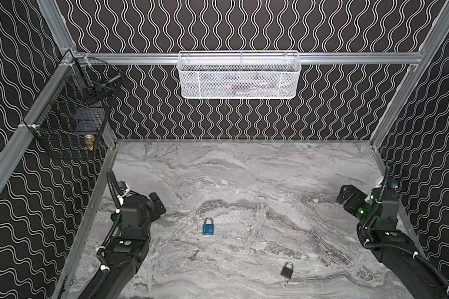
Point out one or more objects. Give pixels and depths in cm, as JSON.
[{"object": "white wire mesh basket", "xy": [273, 78], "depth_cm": 95.9}, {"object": "brass padlock in basket", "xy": [89, 138], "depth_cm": 82.5}, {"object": "black wire basket", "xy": [79, 100], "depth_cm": 101.2}]
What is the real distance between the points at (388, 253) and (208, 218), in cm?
56.8
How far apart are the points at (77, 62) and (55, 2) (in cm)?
17.5
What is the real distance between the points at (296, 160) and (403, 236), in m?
0.574
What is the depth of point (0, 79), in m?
0.655
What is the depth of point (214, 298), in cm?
82.4
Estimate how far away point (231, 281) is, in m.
0.851
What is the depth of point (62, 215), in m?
0.913
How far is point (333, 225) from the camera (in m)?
0.967
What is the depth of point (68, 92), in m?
0.944
